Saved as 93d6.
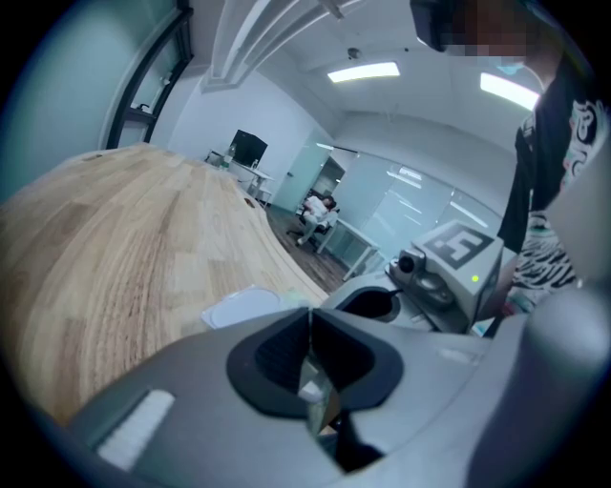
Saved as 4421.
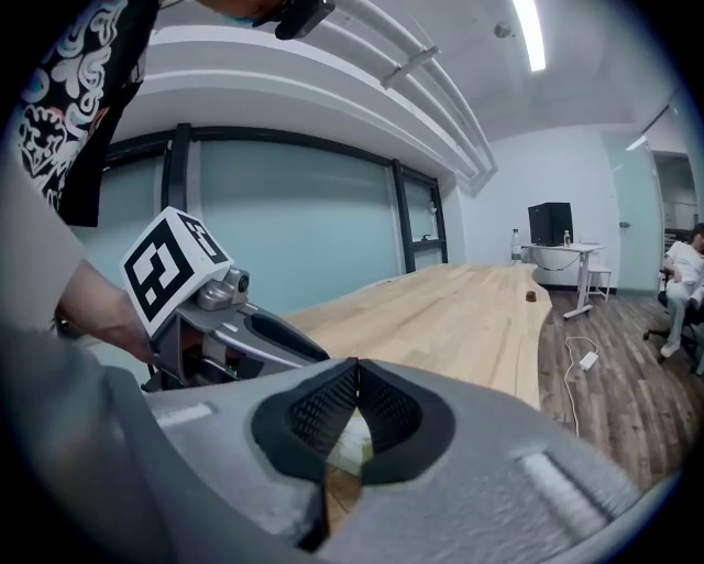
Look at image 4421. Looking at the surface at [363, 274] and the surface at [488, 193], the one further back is the surface at [488, 193].
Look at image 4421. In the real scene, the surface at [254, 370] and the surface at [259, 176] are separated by 114 centimeters, point to point.
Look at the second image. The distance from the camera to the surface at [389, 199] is 157 centimeters.
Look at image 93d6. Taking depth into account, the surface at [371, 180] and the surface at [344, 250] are 170 centimeters apart.
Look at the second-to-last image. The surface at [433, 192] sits 208 centimeters from the camera.
